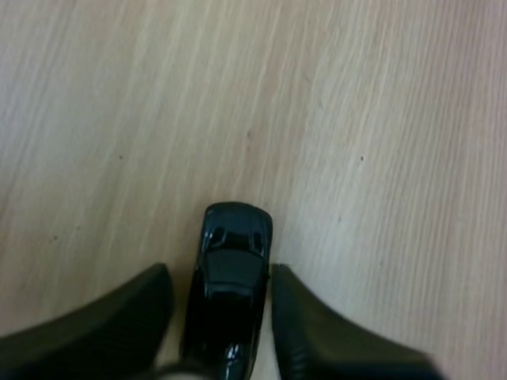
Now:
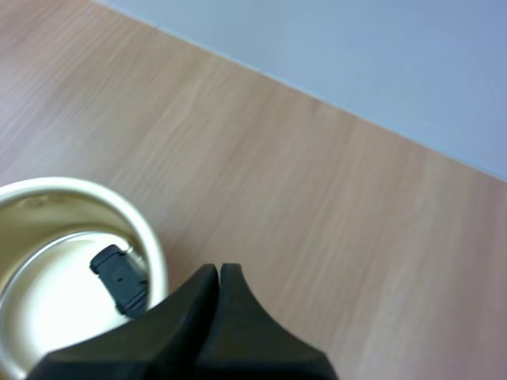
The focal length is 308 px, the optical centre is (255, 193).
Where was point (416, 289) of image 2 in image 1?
[369, 87]
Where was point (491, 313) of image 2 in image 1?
[491, 104]
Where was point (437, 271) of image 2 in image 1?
[403, 48]
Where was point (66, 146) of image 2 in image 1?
out of view
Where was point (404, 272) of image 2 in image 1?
[345, 61]
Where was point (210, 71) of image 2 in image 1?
out of view
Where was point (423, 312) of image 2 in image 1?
[384, 125]
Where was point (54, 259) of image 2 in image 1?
out of view
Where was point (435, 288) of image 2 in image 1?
[401, 80]
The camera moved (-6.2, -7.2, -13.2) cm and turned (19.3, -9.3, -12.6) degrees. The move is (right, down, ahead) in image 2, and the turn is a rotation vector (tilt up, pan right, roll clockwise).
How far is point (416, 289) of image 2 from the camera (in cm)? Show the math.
In image 1: (369, 87)
Lens distortion: small
Without the rotation = (369, 87) rotated by (-19.3, 9.3, 12.6) degrees = (434, 224)
Shift in y = 224 - 289 = -65 px
Pixels from centre = 224 - 193 = 31 px
Depth = (focal length · move down - pixels from centre · move ahead) / shift = (308 · (-7.2) - 31 · (-13.2)) / (-65) = (-2217.6 - (-409.2)) / (-65) = -1808.4 / (-65) = 27.8 cm
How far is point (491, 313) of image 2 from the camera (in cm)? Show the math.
In image 1: (491, 104)
Lens distortion: small
Without the rotation = (491, 104) rotated by (-19.3, 9.3, 12.6) degrees = (583, 271)
Shift in x = 583 - 491 = 92 px
Pixels from centre = 583 - 255 = 328 px
Depth = (focal length · move right - pixels from centre · move ahead) / shift = (308 · (-6.2) - 328 · (-13.2)) / 92 = (-1909.6 - (-4329.6)) / 92 = 2420 / 92 = 26.3 cm
